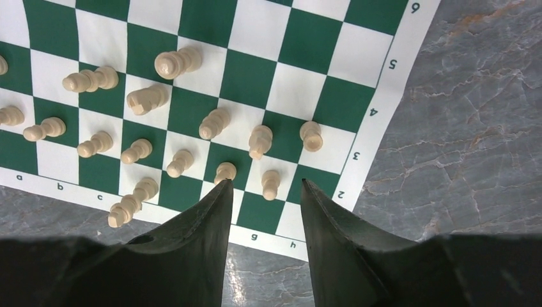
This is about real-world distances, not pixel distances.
how far the spot at pixel (218, 242) from the spot at pixel (483, 182)
Round it. Reply in plain English.
=> About 0.23m, straight-line.
Could you tell me how far apart the spot at pixel (82, 78) and the spot at pixel (263, 273) really are? Round it. Reply in plain English.
=> About 0.23m, straight-line.
What's the z-distance of the spot at pixel (483, 182) from the camera? Round it. Reply in plain English.
=> It's about 0.23m away.
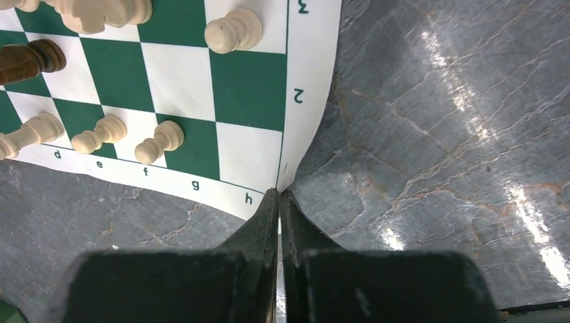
how far the spot at pixel (179, 156) from the spot at pixel (169, 24)
Round it. Reply in plain English.
=> About 0.07m, straight-line.
Could you tell me how far apart the spot at pixel (129, 220) and the spot at pixel (232, 155) really are? Round it. Reply in plain English.
=> About 0.12m, straight-line.
What's the z-distance of the spot at pixel (251, 245) from the camera? Round it. Reply in plain English.
=> It's about 0.08m away.
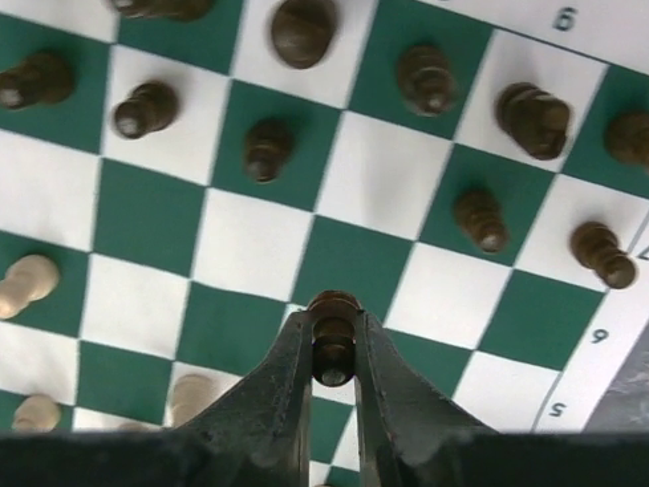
how far the spot at pixel (641, 224) from the spot at pixel (96, 44)
Round it. Reply in plain English.
=> About 0.19m, straight-line.
Could you tell me how far apart the spot at pixel (21, 143) and the spot at pixel (120, 232) really are? Round it. Reply in plain English.
=> About 0.04m, straight-line.
What's the z-distance of the spot at pixel (615, 239) from the camera? Round it. Reply in plain English.
=> It's about 0.19m away.
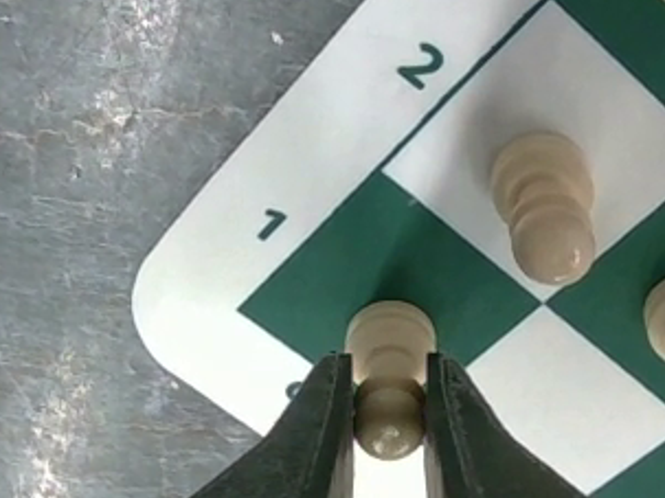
how far the spot at pixel (567, 330) from the spot at pixel (249, 349)
Round it. Reply in plain English.
=> About 0.06m, straight-line.
Could you tell me how far apart the spot at pixel (277, 47) and the spot at pixel (512, 202) really are? Round it. Reply in plain English.
=> About 0.04m, straight-line.
What's the z-distance of the spot at pixel (461, 180) from the camera? Round it. Reply in plain English.
=> It's about 0.15m away.
